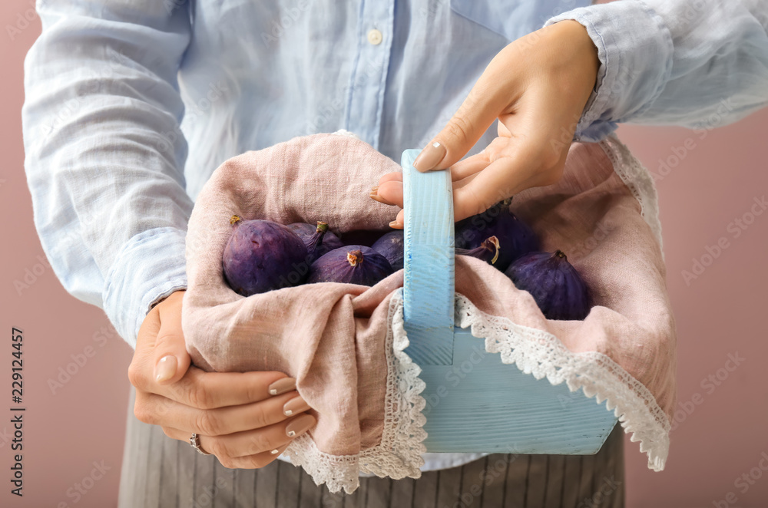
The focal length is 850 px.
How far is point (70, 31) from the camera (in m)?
0.738
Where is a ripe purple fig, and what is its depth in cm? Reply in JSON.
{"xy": [552, 285], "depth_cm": 56.0}
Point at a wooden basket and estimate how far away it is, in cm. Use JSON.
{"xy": [456, 354], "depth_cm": 52.4}
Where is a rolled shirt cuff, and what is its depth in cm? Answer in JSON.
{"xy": [144, 278], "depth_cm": 64.5}
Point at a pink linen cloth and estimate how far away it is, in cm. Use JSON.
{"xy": [366, 315], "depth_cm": 54.2}
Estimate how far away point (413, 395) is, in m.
0.529
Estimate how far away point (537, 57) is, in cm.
58.0
